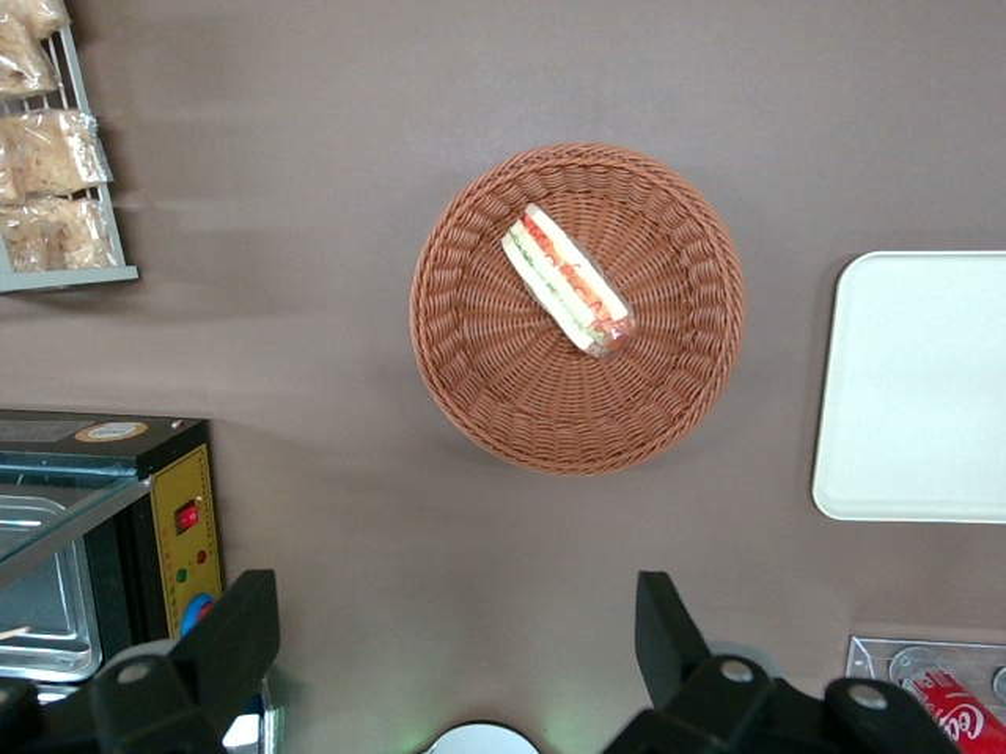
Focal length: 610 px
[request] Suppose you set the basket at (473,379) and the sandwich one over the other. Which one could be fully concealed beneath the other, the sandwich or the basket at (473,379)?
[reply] the sandwich
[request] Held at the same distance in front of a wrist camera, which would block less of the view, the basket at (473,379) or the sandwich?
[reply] the sandwich
